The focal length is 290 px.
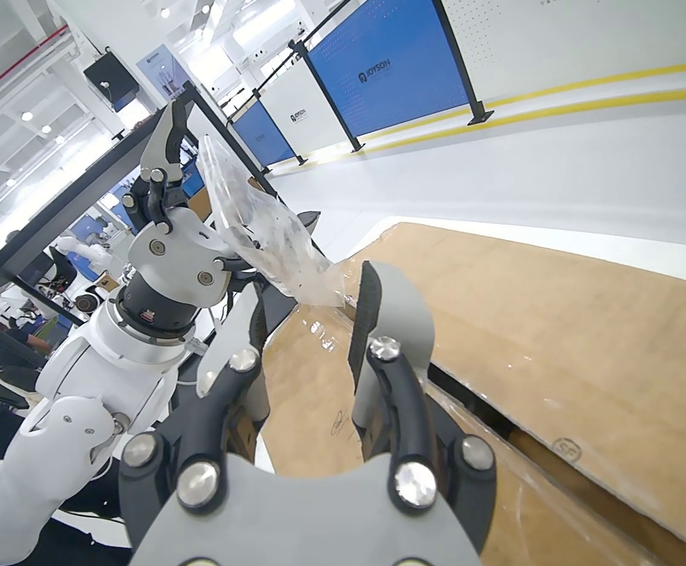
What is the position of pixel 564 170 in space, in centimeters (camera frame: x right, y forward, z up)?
(99.1, 132.2, 49.3)

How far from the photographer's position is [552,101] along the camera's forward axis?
168.3 cm

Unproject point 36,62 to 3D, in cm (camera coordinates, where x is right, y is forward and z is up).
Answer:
(-371.6, 293.4, 268.5)

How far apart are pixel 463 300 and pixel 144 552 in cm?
20.5

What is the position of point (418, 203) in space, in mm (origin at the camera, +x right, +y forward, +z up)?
(444, 1768, 452)

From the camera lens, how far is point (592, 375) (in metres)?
0.146

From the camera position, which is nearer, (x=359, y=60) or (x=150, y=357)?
(x=150, y=357)

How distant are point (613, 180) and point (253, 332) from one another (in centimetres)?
157.4

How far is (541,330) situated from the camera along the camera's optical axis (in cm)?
17.3

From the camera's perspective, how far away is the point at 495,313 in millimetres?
193

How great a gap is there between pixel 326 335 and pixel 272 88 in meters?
3.620

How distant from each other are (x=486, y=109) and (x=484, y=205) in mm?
1078

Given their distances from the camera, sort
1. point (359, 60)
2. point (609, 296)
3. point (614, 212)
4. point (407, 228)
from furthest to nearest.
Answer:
point (359, 60)
point (614, 212)
point (407, 228)
point (609, 296)

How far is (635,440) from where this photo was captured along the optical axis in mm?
121

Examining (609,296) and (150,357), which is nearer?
(609,296)

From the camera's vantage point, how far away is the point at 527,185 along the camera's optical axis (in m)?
1.388

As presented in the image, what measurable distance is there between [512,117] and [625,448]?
7.346ft

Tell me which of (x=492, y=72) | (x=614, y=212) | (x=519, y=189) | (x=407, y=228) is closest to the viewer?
(x=407, y=228)

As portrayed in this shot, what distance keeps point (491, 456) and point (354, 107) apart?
3.090 meters

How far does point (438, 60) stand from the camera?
1935 mm

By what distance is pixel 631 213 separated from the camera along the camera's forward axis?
1026 millimetres

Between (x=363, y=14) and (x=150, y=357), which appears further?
(x=363, y=14)

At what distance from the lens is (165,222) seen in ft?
0.673
